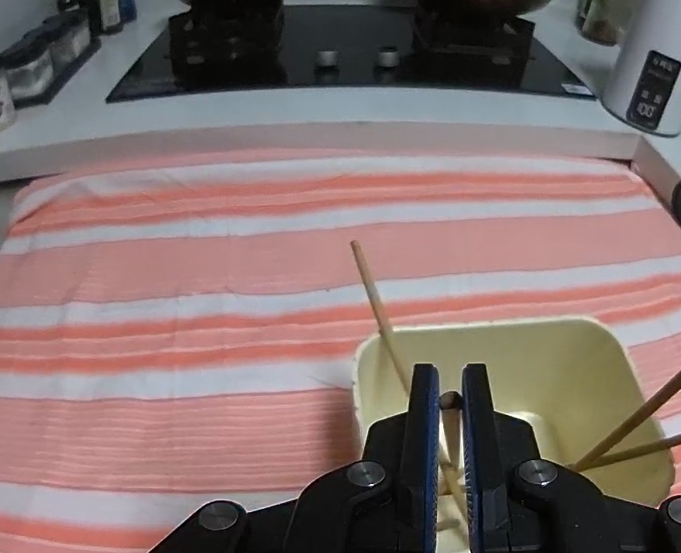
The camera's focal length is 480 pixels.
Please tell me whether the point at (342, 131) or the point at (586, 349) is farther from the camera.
The point at (342, 131) is the farther one.
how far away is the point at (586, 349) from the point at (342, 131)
Estimated: 39.7 cm.
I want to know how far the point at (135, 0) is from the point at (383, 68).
About 69.0 cm.
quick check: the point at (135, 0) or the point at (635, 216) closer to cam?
The point at (635, 216) is closest.
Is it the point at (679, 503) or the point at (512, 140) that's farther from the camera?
The point at (512, 140) sits farther back.
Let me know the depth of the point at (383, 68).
It's roughly 66.1 cm from the lens.
